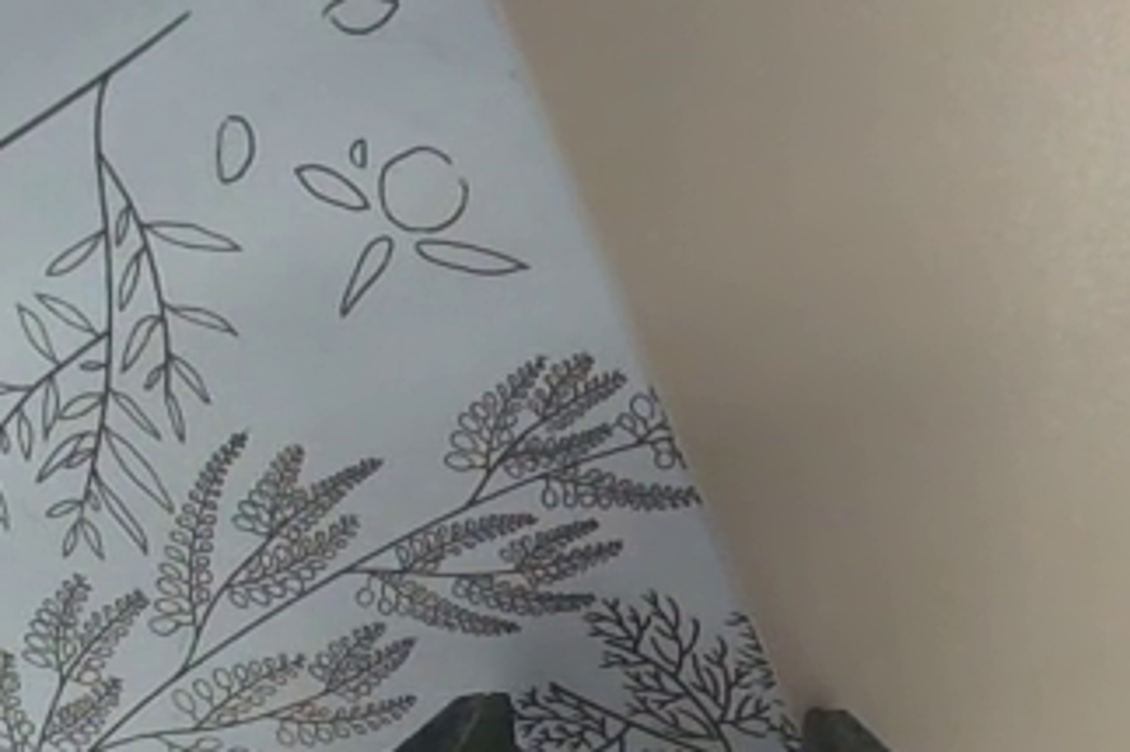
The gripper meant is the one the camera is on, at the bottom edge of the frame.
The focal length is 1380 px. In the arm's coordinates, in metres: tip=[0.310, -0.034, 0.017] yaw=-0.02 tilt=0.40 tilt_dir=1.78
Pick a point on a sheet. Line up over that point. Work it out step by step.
Sheet: at (113, 400)
Going straight down, the gripper lands at: (656, 713)
Error right in the picture ≈ -0.057 m
Error up in the picture ≈ 0.035 m
Picture right, in the arm's axes = (cos(yaw), sin(yaw)) = (cos(-0.02), sin(-0.02)) = (1.000, -0.020)
Picture up, in the arm's axes = (-sin(yaw), cos(yaw)) = (0.020, 1.000)
Move = error right × picture right + error up × picture up = -0.057 × (1.000, -0.020) + 0.035 × (0.020, 1.000) = (-0.056, 0.036) m
Goal = tip + move = (0.310, -0.034) + (-0.056, 0.036) = (0.254, 0.002) m
Distance to move = √((-0.056)² + 0.036²) = 0.067 m
Lined up to begin with (within 0.02 m)? 0.067 ≥ 0.02, so no
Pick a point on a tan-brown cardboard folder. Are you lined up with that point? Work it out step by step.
Tan-brown cardboard folder: at (984, 57)
Going straight down, the gripper lands at: (656, 713)
Error right in the picture ≈ 0.028 m
Error up in the picture ≈ 0.071 m
Picture right, in the arm's axes = (cos(yaw), sin(yaw)) = (cos(-0.02), sin(-0.02)) = (1.000, -0.020)
Picture up, in the arm's axes = (-sin(yaw), cos(yaw)) = (0.020, 1.000)
Move = error right × picture right + error up × picture up = 0.028 × (1.000, -0.020) + 0.071 × (0.020, 1.000) = (0.029, 0.070) m
Goal = tip + move = (0.310, -0.034) + (0.029, 0.070) = (0.339, 0.036) m
Distance to move = √(0.029² + 0.070²) = 0.076 m
Lined up (within 0.02 m)? 0.076 ≥ 0.02, so no
